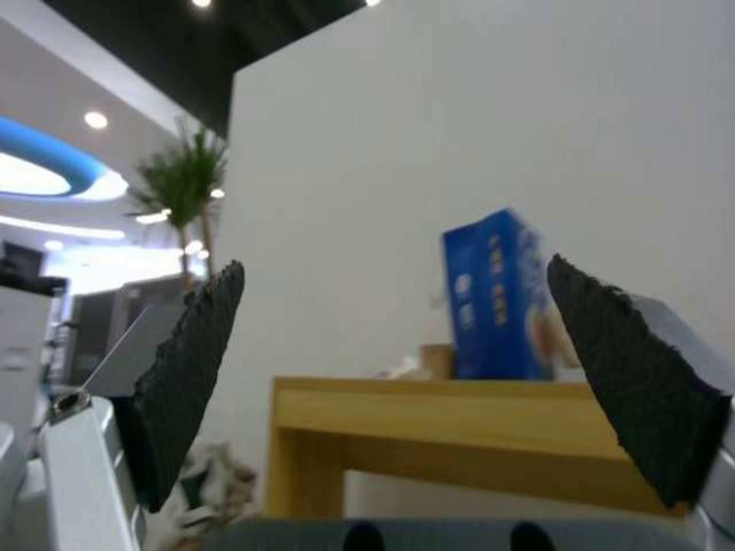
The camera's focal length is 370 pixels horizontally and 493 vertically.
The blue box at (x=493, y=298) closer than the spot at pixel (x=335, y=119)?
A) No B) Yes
B) Yes
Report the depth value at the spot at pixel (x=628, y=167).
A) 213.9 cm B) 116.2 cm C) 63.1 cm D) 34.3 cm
B) 116.2 cm
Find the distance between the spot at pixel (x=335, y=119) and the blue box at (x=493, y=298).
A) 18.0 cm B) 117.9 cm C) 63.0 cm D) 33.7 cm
B) 117.9 cm
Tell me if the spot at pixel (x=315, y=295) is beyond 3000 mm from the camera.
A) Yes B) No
B) No
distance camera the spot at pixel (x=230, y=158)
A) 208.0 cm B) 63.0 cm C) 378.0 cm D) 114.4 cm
A) 208.0 cm
